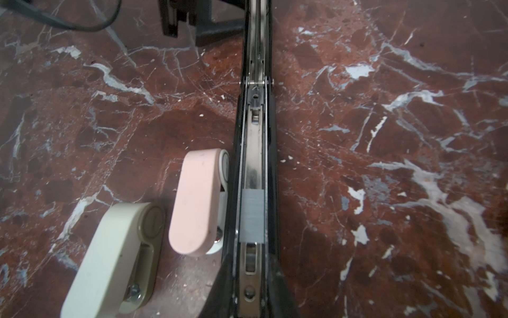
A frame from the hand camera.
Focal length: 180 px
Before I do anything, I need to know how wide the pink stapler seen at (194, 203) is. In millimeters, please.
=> It's about 27 mm across.
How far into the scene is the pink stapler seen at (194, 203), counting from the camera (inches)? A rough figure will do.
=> The pink stapler seen at (194, 203) sits about 4 in away.
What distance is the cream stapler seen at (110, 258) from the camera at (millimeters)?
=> Depth: 101 mm.
